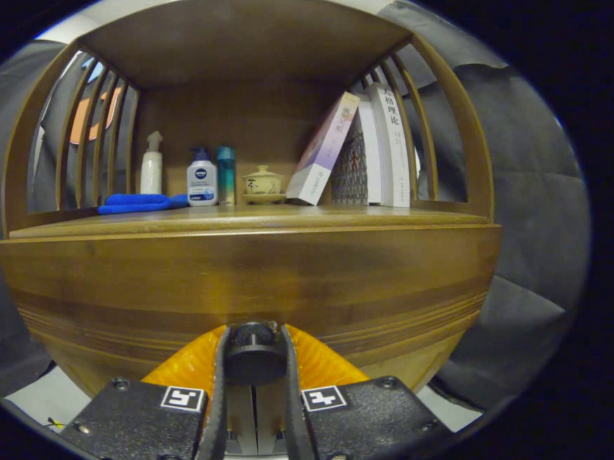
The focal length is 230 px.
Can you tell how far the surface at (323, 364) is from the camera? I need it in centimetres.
The surface at (323, 364) sits about 8.7 centimetres away.
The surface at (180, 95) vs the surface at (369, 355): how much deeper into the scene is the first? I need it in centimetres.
22.5 centimetres, approximately.
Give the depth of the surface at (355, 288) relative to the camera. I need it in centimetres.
Depth: 14.5 centimetres.
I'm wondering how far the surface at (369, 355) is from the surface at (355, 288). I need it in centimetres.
roughly 8.4 centimetres
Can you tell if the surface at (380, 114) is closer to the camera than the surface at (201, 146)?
Yep
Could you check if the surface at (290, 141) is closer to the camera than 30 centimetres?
Nope
